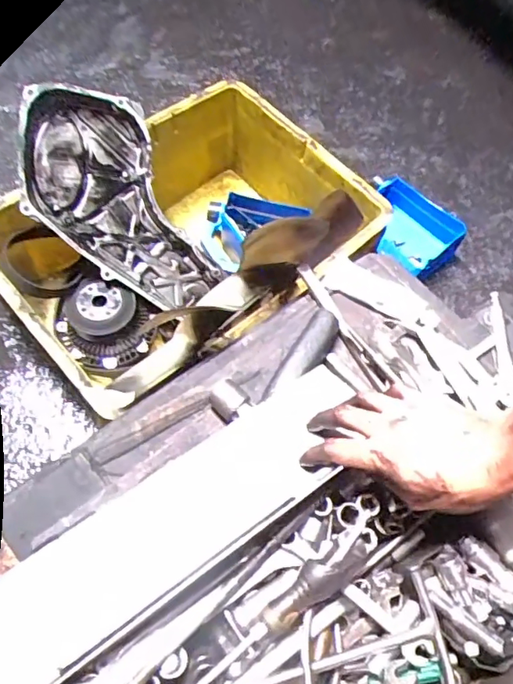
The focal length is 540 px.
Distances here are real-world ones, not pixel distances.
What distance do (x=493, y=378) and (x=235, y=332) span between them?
327 millimetres

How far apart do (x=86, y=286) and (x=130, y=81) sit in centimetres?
59.6

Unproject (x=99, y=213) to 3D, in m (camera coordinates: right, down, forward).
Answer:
(-0.247, -0.202, 0.855)

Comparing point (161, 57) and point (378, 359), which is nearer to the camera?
point (378, 359)

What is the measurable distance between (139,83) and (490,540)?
44.89 inches

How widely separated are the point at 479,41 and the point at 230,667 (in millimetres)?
1617

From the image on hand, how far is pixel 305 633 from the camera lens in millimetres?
427

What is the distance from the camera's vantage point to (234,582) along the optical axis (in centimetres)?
42.9

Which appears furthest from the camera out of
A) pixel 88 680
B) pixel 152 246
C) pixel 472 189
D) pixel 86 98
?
pixel 472 189

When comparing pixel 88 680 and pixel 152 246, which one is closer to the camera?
pixel 88 680

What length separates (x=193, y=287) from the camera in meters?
0.93

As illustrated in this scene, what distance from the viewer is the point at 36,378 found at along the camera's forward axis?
36.07 inches

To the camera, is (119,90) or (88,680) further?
(119,90)

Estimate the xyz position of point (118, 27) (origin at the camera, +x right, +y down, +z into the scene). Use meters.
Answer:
(-0.372, -0.848, 1.463)

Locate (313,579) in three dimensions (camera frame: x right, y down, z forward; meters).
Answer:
(0.045, 0.184, 0.422)

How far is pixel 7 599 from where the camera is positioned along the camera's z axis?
17.97 inches

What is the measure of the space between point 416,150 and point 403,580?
999 mm

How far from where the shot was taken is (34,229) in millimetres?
857

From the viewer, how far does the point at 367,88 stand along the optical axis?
1278mm

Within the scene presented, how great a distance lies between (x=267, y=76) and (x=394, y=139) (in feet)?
1.12

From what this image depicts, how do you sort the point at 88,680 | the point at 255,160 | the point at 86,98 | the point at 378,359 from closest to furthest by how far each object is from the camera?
the point at 88,680, the point at 378,359, the point at 86,98, the point at 255,160

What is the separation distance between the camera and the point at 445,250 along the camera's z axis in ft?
3.41

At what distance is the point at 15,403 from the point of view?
894 millimetres
